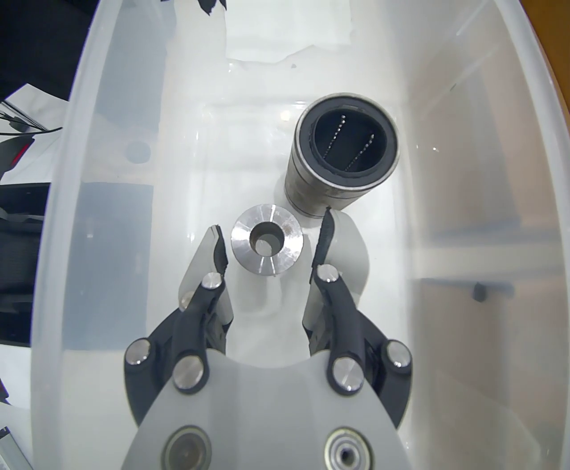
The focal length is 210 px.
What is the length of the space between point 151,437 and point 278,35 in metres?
0.27

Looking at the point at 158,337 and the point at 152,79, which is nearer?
the point at 158,337

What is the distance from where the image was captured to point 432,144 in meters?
0.14

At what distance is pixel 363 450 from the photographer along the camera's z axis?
1.67 inches

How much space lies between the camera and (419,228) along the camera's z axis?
0.15 m

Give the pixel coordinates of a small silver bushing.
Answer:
[266, 243]

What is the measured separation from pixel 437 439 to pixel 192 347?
0.18 m

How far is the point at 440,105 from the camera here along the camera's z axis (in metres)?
0.13

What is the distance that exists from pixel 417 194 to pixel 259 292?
14.1cm

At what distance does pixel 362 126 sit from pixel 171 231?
0.471ft

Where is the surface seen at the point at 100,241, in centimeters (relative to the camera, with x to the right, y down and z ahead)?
(-7.1, 0.6, 8.4)

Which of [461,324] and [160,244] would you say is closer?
[461,324]

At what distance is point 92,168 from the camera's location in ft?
0.24

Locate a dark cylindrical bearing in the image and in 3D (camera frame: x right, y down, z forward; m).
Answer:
(343, 153), at (0.040, -0.044, 0.126)

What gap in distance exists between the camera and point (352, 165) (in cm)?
12.6

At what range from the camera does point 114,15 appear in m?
0.08

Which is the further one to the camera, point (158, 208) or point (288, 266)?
point (158, 208)

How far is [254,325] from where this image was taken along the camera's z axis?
153 mm

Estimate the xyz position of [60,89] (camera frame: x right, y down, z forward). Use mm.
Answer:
(-392, -249, 350)
